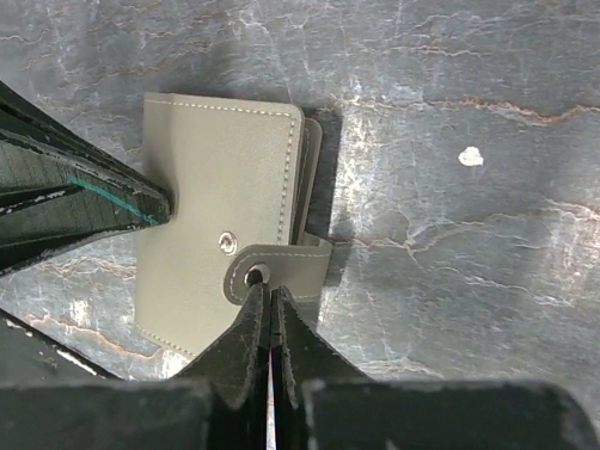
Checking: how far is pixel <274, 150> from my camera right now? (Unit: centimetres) 16.0 cm.
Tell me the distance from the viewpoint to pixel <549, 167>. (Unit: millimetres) 144 mm.
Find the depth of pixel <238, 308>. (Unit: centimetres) 17.5 cm.
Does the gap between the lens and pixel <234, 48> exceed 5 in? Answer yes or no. Yes.
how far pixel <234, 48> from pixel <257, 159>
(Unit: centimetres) 5.0 cm.
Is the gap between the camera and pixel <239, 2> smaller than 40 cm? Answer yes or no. Yes.
